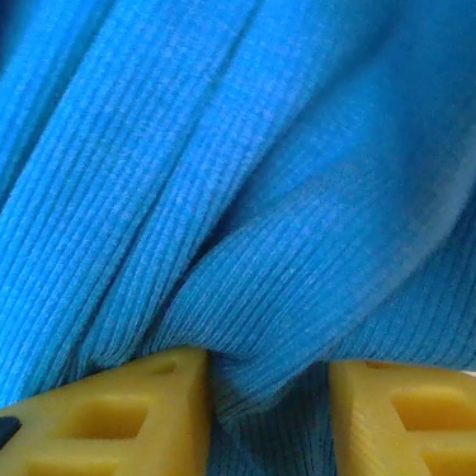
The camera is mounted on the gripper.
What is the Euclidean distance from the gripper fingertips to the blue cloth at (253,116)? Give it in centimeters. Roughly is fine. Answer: 5 centimeters
